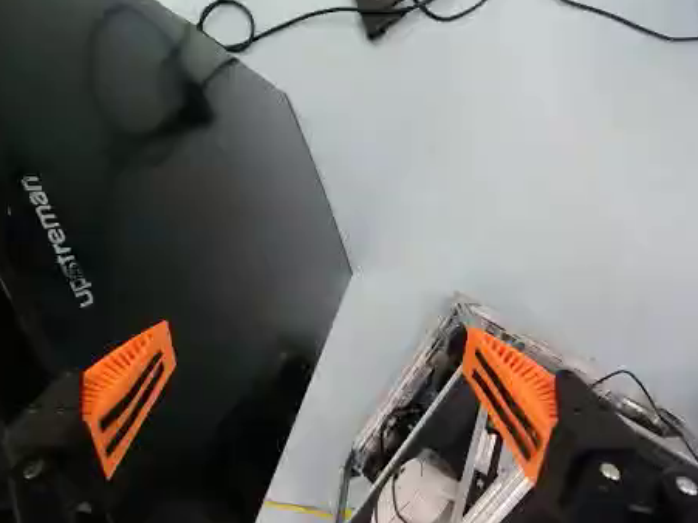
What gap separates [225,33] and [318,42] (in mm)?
226

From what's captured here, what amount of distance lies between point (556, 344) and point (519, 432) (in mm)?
895

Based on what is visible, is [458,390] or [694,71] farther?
[694,71]

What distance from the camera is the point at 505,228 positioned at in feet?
2.877

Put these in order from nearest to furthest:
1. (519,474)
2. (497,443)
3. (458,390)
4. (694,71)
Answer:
(519,474)
(497,443)
(458,390)
(694,71)

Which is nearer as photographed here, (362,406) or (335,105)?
(335,105)

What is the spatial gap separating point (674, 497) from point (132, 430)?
17.4 centimetres

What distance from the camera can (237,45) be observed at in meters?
0.848

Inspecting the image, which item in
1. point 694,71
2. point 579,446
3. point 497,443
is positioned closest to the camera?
point 579,446

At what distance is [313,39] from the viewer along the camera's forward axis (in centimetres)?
83.0

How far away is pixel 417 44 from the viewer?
81.5 centimetres

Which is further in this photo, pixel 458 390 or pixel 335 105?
pixel 335 105

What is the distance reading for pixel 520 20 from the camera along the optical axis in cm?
78.9

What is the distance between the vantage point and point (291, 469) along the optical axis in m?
1.058

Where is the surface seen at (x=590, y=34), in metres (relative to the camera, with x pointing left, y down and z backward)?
(-0.489, -0.462, -0.784)

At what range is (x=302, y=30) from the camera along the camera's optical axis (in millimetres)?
828

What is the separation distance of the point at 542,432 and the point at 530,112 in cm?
85.6

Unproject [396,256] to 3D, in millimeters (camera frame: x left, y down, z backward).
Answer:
(-113, -13, -911)

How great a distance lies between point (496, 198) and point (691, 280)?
45.3cm

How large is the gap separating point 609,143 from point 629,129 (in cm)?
4.5

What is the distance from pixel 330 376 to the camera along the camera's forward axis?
993 mm

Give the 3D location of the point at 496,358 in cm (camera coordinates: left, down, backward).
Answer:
(-6.0, 4.0, -15.9)

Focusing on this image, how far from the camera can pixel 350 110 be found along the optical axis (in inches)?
33.64
